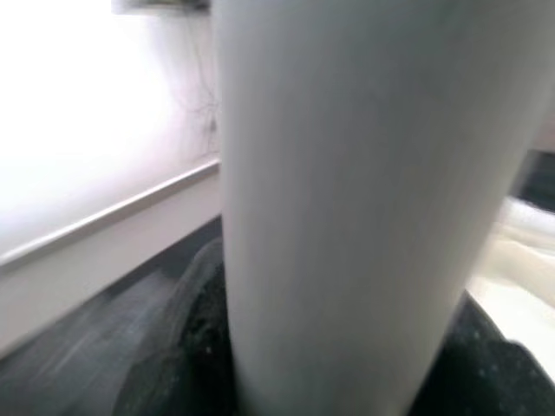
The z-distance from the camera to pixel x=529, y=91 is 0.04 meters.
The estimated depth of the leg @ x=348, y=199 from the camera is 0.05 meters.
Pixel x=307, y=39 is at a depth of 0.04 meters.
Looking through the camera, pixel x=367, y=247 is about 0.05 meters away.
The actual distance between pixel x=529, y=91 and pixel x=367, y=153 is close to 0.02 meters.
